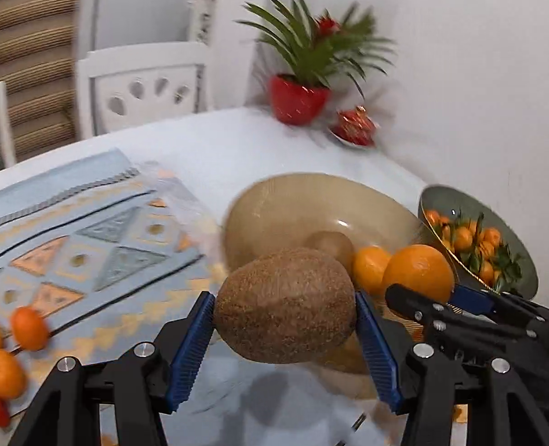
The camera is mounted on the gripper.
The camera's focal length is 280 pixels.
**Question:** In this picture, how far from the camera is pixel (180, 397)?
**Answer:** approximately 6.8 cm

**Question:** Tell me how far into the scene pixel (228, 84) sits, measured from the camera.
**Answer:** approximately 73.2 cm

**Question:** Quick one: how much further out is pixel (267, 397) than pixel (232, 347)?
**Answer:** approximately 8.6 cm

**Question:** Pixel (505, 304) vs pixel (179, 11): is the first one farther from the camera?
**Answer:** no

**Question:** Could you estimate how far pixel (350, 389) is from the camera?
**Answer:** approximately 21.2 cm

